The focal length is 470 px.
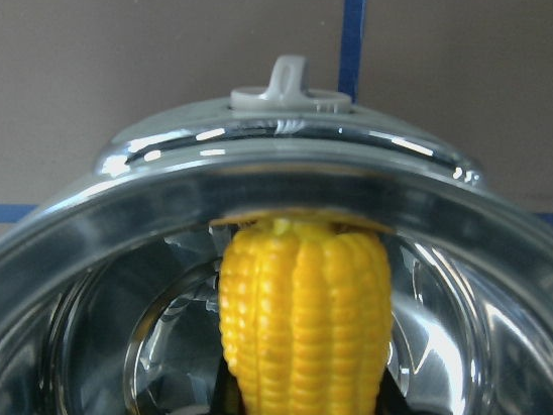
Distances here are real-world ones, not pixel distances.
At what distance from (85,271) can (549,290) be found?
0.127 m

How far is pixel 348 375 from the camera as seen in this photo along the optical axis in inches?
4.91

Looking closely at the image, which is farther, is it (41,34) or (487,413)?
(41,34)

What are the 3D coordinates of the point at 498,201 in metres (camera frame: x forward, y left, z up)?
(0.128, -0.060, 0.002)

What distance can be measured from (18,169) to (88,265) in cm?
14.5

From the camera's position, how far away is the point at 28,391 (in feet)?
0.521

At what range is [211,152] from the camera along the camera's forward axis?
120 mm

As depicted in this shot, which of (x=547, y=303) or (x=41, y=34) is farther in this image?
(x=41, y=34)

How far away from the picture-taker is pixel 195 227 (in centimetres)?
12.6

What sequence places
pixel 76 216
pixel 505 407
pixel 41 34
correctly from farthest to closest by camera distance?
pixel 41 34, pixel 505 407, pixel 76 216

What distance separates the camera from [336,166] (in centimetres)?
11.7

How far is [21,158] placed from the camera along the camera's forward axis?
236 millimetres

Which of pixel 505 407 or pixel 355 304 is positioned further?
pixel 505 407

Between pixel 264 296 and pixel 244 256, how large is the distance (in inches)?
0.51

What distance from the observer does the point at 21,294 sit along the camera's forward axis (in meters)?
0.120

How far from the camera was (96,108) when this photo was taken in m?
0.232

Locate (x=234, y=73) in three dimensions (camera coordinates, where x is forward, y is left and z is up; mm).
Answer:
(232, 21, 67)

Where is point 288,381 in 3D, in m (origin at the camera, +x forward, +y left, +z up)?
(0.126, -0.003, -0.047)

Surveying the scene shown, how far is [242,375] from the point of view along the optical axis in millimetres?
132

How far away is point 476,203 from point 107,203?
0.095 metres

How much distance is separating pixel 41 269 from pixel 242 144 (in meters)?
0.061

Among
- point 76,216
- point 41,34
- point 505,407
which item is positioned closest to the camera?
point 76,216

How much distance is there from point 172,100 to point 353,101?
9.1cm
